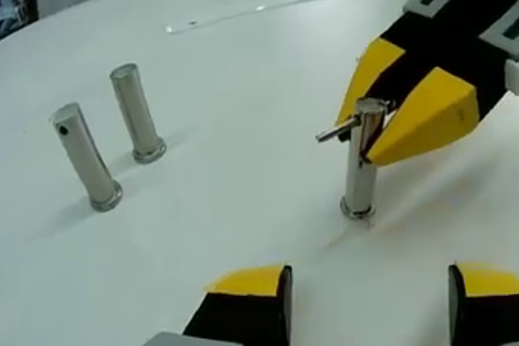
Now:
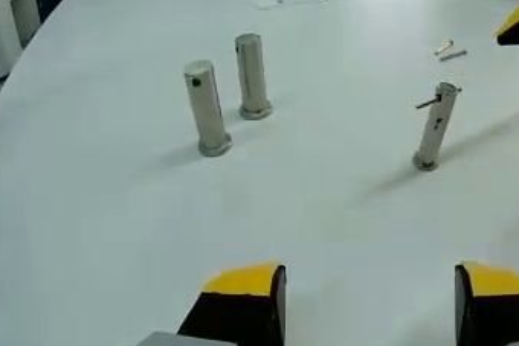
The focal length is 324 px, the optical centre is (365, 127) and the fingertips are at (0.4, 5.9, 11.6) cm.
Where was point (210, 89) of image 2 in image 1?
[82, 136]
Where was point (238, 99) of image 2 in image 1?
[129, 141]
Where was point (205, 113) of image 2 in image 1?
[84, 163]
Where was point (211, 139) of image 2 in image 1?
[98, 191]
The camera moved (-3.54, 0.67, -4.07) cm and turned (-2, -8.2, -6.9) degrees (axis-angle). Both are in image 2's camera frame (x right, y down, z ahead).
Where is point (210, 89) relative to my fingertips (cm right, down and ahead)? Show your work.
Same point in image 1: (82, 136)
Lens distortion: too large to triangulate
Depth by eye ≈ 18.5 cm
Right of the camera ≈ -9.6 cm
Down from the camera ≈ -2.4 cm
Offset = (right, down, depth) - fingertips = (-9.6, -2.4, 18.5) - (0.4, 5.9, 11.6) = (-10.0, -8.3, 6.9) cm
Between the fingers? no
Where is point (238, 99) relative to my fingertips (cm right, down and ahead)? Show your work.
Same point in image 1: (129, 141)
Lens distortion: too large to triangulate
Depth by eye ≈ 26.3 cm
Right of the camera ≈ -10.9 cm
Down from the camera ≈ -2.4 cm
Offset = (right, down, depth) - fingertips = (-10.9, -2.4, 26.3) - (0.4, 5.9, 11.6) = (-11.3, -8.3, 14.7) cm
Between the fingers? no
